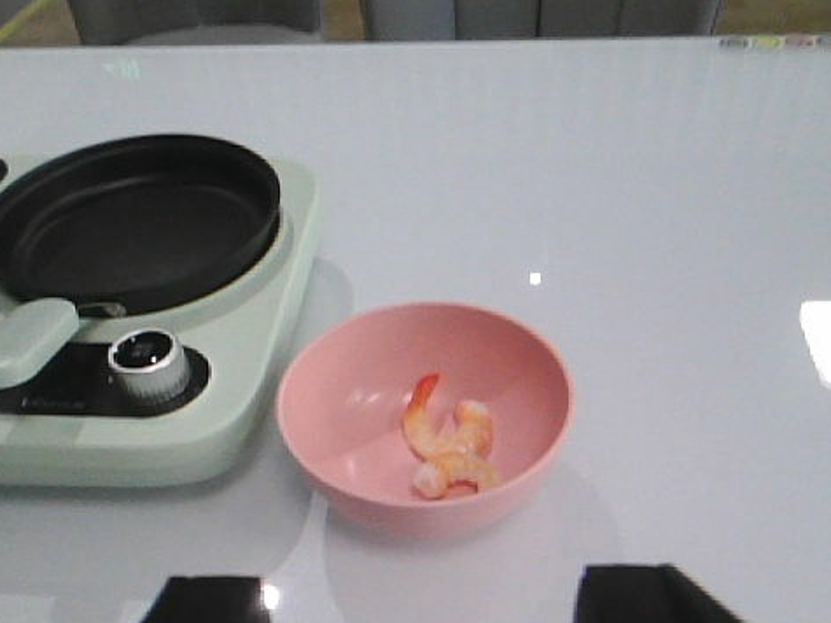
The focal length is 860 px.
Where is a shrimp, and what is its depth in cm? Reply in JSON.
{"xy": [448, 469], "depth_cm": 40.2}
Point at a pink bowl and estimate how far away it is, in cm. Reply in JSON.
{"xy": [343, 392], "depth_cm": 42.2}
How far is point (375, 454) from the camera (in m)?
0.420
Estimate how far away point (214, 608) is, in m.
0.109
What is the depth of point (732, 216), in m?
0.572
